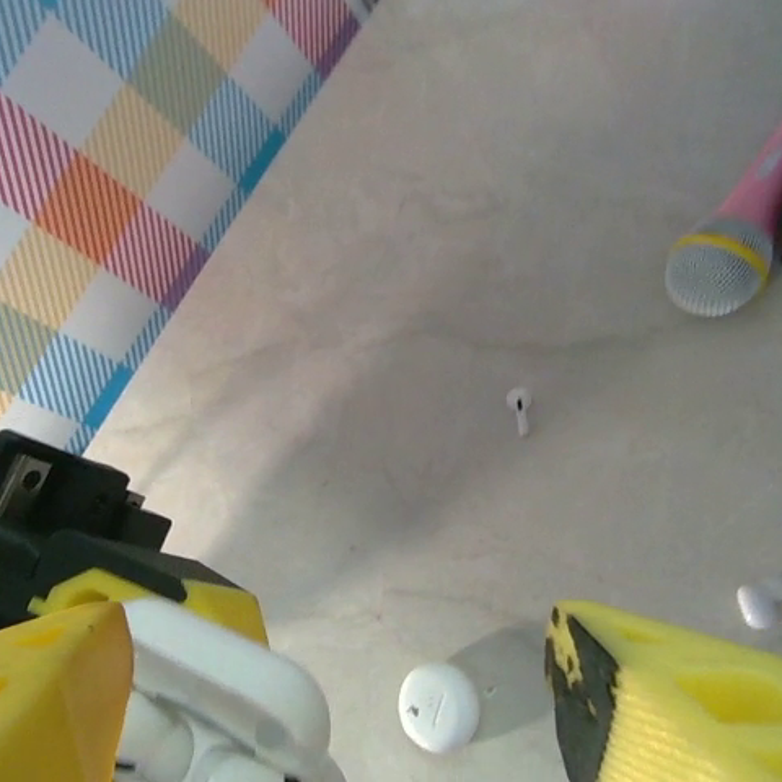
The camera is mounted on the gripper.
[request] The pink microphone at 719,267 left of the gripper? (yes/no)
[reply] no
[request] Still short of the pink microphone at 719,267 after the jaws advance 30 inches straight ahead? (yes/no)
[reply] no
